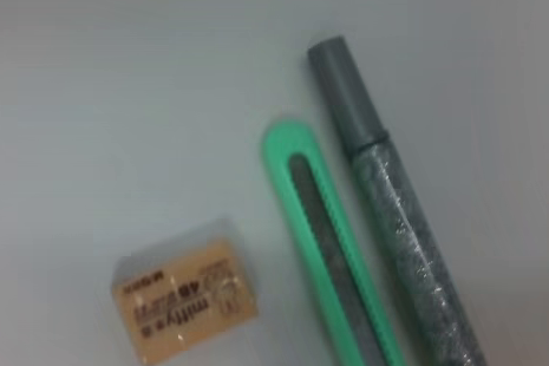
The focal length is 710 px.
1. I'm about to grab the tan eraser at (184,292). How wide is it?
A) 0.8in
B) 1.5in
A
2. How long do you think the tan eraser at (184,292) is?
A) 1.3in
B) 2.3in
A
